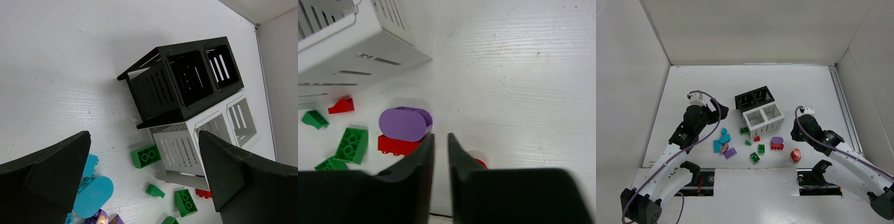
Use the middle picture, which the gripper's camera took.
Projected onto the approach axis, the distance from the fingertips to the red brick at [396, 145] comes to 3.9 centimeters.
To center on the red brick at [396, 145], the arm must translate left.
